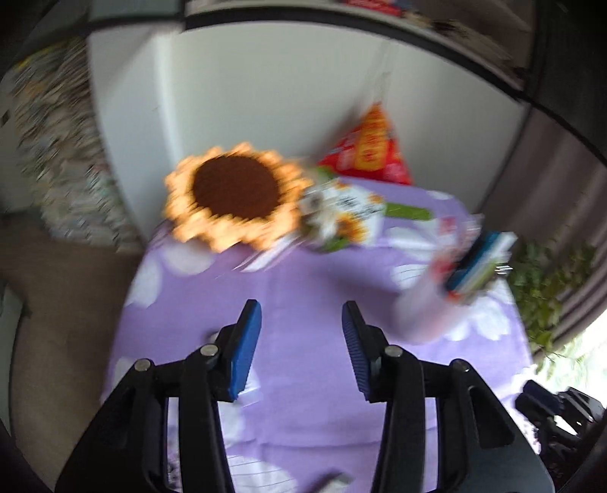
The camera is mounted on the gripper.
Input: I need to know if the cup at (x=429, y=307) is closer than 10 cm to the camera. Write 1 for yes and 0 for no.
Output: 0
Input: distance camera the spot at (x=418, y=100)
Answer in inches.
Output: 18.4 in.
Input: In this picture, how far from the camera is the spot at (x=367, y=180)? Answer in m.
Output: Maybe 0.431 m.
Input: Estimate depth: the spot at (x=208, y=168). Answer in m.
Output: Roughly 0.281 m.
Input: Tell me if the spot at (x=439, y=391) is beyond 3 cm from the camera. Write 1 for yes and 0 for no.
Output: 1
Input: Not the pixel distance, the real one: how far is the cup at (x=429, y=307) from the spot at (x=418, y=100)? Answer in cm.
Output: Estimated: 55.5 cm.
